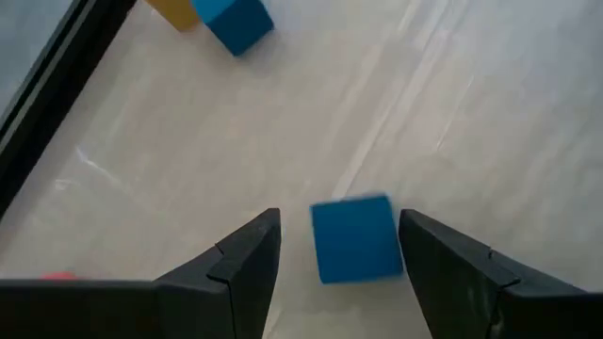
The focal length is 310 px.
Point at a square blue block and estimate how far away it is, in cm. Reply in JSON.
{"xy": [359, 257], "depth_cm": 11.4}
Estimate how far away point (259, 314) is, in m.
0.08
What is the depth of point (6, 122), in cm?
19.4
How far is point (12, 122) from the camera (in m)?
0.19
